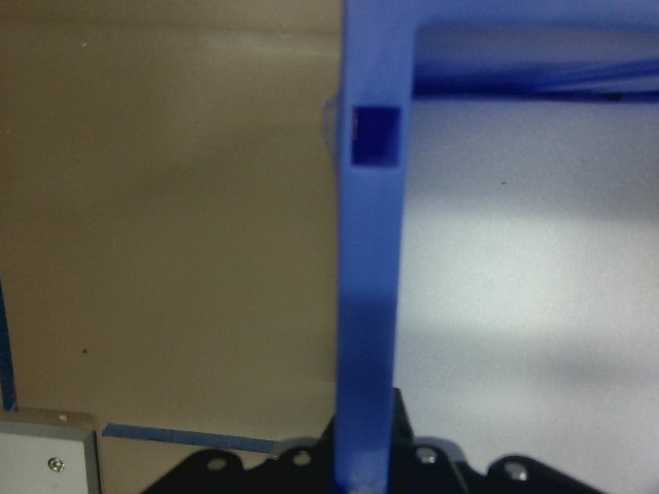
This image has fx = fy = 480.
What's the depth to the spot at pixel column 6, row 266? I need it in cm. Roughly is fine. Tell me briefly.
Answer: 29 cm from the camera.
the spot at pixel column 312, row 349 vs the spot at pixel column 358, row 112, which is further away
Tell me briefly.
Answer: the spot at pixel column 312, row 349
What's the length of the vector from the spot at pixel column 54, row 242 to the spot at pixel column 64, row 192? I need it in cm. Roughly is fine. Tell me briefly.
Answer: Close to 3 cm.
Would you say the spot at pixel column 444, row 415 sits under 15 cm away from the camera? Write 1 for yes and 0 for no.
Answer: 0
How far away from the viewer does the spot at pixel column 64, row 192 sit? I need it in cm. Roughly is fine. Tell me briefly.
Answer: About 28 cm.
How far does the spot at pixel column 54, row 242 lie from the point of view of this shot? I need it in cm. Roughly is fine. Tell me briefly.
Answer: 29 cm.
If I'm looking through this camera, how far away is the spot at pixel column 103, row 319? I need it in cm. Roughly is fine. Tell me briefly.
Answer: Roughly 30 cm from the viewpoint.
